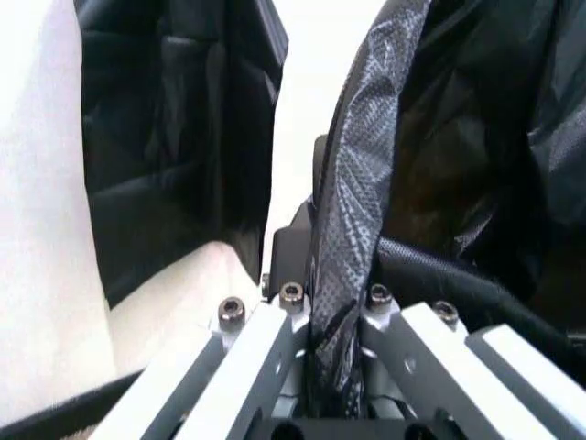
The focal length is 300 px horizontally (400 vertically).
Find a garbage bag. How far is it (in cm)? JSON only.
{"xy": [181, 73], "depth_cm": 38.1}
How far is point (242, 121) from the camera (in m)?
0.41
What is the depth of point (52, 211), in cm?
35.3
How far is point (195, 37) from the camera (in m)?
0.38
